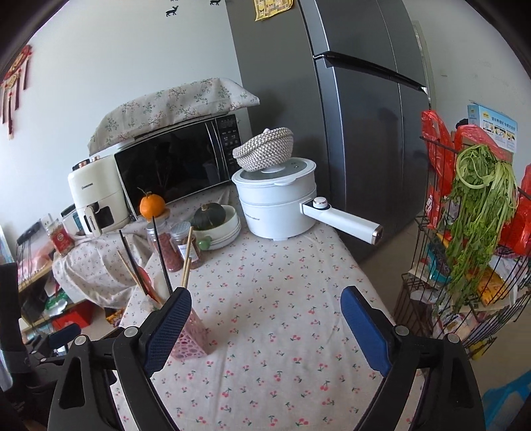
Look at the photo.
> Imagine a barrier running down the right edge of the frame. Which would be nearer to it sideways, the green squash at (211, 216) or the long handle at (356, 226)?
The long handle
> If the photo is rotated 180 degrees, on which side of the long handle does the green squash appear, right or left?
Right
